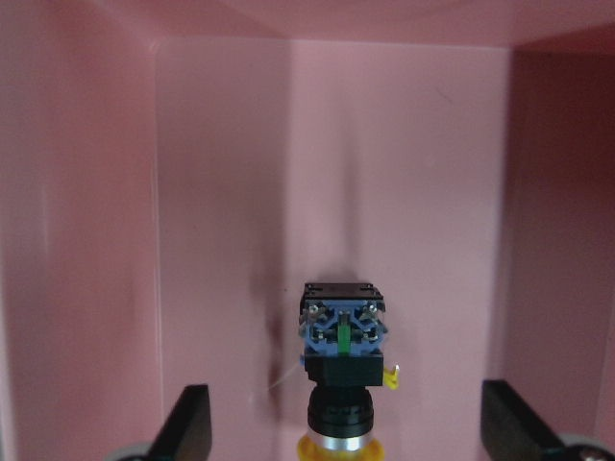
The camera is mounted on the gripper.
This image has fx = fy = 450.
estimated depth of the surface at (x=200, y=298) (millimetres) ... 208
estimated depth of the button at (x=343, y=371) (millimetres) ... 182
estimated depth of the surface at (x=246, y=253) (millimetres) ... 206
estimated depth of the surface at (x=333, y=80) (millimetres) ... 196
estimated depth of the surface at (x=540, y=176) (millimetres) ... 205
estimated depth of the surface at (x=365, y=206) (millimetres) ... 205
